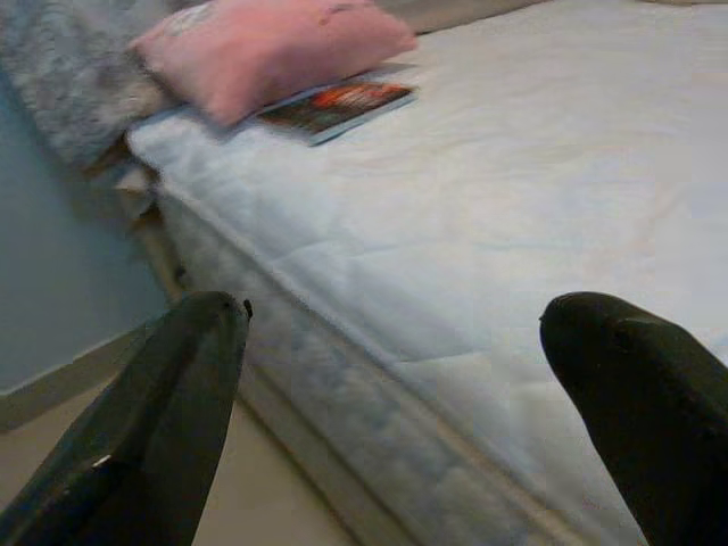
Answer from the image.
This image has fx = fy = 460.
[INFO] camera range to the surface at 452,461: 30.5 centimeters
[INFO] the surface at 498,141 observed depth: 49.7 centimeters
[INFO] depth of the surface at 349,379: 39.2 centimeters
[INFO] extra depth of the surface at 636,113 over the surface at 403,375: 18.9 centimeters
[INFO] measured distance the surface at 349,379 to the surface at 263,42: 48.9 centimeters
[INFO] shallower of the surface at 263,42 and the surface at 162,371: The surface at 162,371
